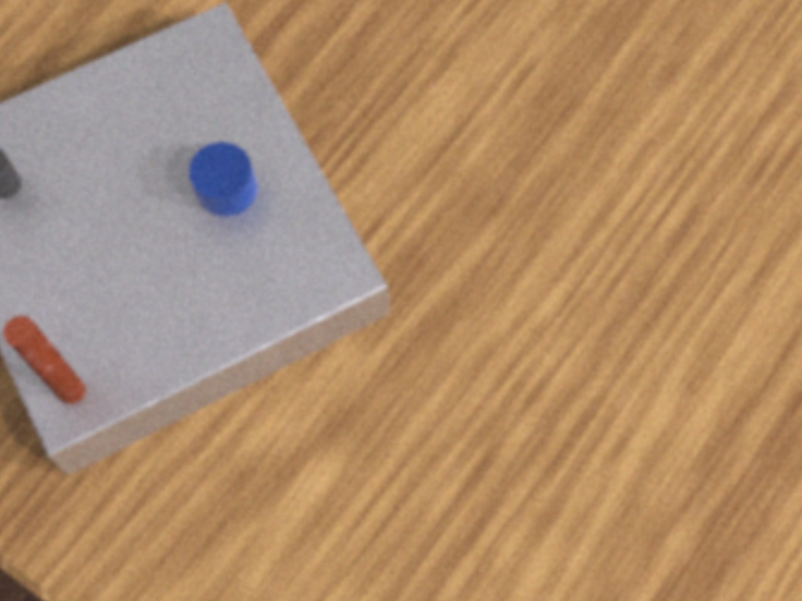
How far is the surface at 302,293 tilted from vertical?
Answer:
About 90°
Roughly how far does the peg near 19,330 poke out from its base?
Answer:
About 0.036m
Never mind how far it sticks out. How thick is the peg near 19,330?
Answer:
About 0.006m
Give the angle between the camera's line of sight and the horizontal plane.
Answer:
About 69°
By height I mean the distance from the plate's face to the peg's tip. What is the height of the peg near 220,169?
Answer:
About 0.009m
